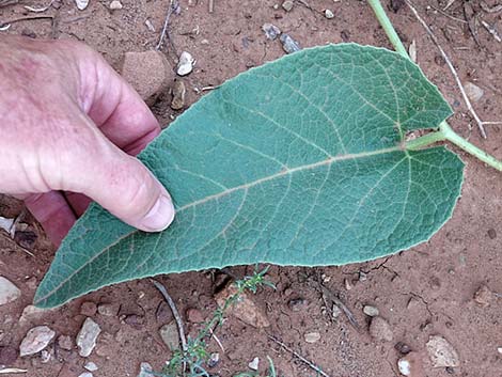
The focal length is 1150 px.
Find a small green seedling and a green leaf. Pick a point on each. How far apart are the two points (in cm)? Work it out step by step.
Small green seedling: pixel (199, 344), depth ≈ 59.0 cm
Green leaf: pixel (282, 175), depth ≈ 55.0 cm
Gap across the image ≈ 9.5 cm
Depth gap = 59.0 - 55.0 = 4.0 cm
Distance = √(gap across the image² + depth gap²) = √(9.5² + 4.0²) = 10.3 cm
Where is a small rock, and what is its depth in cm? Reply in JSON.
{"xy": [242, 308], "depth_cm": 62.8}
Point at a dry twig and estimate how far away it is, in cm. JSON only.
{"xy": [174, 312], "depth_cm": 61.9}
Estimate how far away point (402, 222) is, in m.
0.550
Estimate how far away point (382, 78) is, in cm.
56.3
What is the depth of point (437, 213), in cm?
55.1
